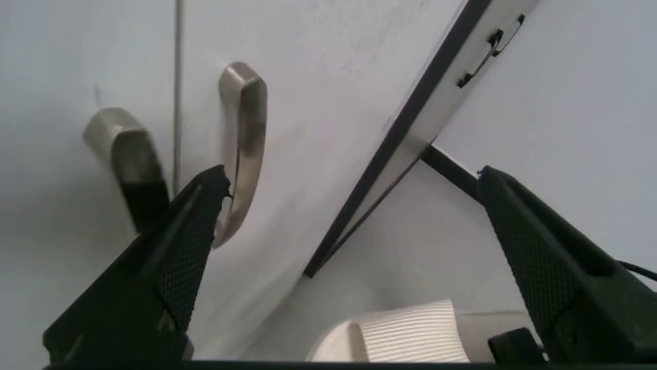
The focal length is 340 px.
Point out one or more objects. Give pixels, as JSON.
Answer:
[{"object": "door handles", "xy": [244, 144]}]

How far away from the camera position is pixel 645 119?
0.826m

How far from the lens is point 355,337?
0.870 ft
